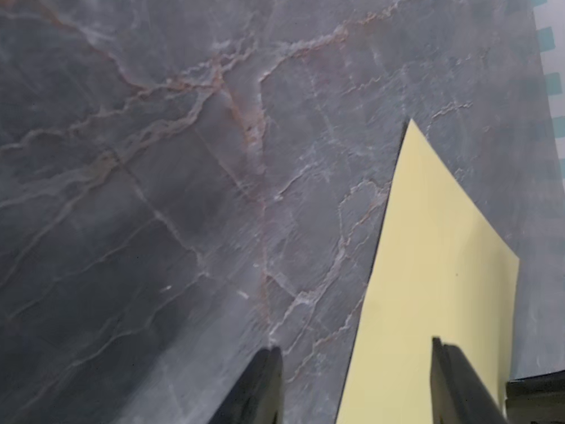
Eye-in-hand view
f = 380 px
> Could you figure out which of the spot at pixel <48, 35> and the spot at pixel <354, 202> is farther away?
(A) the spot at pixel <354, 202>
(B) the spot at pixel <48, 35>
A
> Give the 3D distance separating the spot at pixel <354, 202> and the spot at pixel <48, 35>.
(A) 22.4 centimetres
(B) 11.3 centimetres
B
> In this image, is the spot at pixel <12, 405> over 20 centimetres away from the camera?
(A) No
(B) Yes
A
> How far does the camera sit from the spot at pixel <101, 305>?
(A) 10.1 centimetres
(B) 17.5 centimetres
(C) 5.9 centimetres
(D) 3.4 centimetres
A
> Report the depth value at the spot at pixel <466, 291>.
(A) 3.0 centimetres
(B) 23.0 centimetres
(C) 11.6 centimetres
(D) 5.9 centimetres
B
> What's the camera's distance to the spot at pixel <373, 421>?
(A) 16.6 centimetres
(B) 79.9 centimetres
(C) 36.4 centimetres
A
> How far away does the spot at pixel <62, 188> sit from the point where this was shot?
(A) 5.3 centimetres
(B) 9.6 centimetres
B
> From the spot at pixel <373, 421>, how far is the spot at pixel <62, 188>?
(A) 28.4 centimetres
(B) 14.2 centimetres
B
